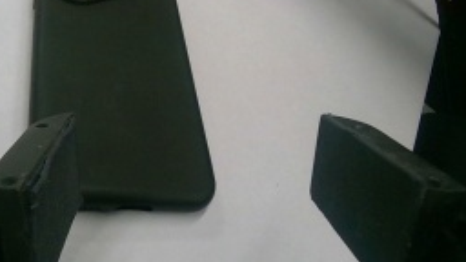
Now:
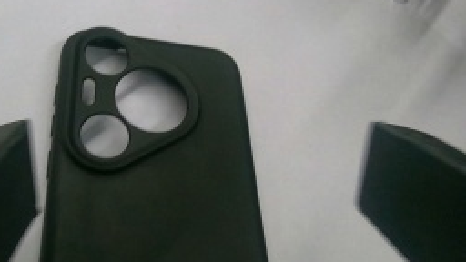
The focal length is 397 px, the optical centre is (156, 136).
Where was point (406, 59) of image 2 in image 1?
out of view
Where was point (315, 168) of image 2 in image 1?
[224, 35]
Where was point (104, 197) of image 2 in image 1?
[76, 17]
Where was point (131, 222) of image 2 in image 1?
[96, 33]
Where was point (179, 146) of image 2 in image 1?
out of view
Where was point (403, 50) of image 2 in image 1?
out of view
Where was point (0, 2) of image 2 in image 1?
out of view
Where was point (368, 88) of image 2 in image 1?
out of view
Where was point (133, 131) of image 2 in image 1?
out of view
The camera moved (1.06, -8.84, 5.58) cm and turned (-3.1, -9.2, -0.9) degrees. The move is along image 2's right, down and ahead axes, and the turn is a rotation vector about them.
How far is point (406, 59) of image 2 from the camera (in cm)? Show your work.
In image 1: out of view, so can't triangulate
Depth ≈ 22.6 cm
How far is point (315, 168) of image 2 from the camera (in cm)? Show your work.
In image 1: (224, 35)
Lens distortion: small
With the camera's turn undone = (224, 35) rotated by (3.1, 9.2, 0.9) degrees = (296, 9)
Disparity in y = 9 − 168 = -159 px
Pixels from centre = 9 − 136 = -127 px
Depth = (focal length × move down − pixels from centre × move ahead) / disparity = (397 × (-8.84) − (-127) × 5.58) / (-159) = (-3509.48 − (-708.66)) / (-159) = -2800.82 / (-159) = 17.6 cm
